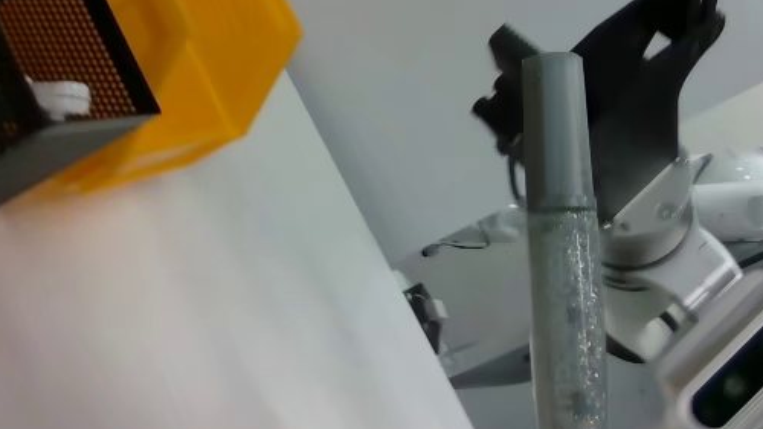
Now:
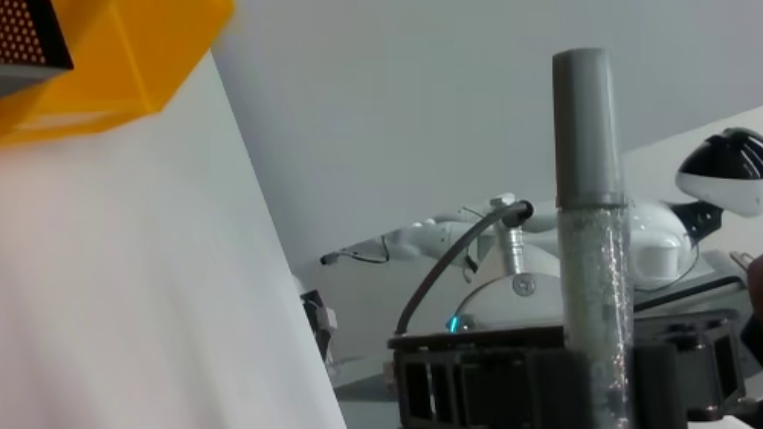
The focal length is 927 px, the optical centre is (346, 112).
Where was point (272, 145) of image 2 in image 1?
[356, 149]
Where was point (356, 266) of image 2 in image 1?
[459, 253]
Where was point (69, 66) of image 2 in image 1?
[157, 111]
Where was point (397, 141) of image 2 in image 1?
[476, 128]
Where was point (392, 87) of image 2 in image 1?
[464, 77]
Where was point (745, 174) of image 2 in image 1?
out of view
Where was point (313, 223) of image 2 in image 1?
[406, 219]
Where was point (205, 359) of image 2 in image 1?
[320, 362]
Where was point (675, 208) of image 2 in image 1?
out of view
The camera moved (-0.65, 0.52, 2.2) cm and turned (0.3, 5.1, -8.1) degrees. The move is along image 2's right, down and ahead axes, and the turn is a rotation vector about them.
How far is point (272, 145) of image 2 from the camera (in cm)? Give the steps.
In image 1: (356, 149)
Lens distortion: small
Corrected for the turn = (356, 149) rotated by (-0.3, -5.1, 8.1) degrees = (268, 149)
Parallax in x = 268 - 272 = -4 px, too small to triangulate
Estimated depth ~ 84.0 cm
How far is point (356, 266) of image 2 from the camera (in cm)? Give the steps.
In image 1: (459, 253)
Lens distortion: small
Corrected for the turn = (459, 253) rotated by (-0.3, -5.1, 8.1) degrees = (355, 266)
Parallax in x = 355 - 356 = -1 px, too small to triangulate
Estimated depth ~ 246.9 cm
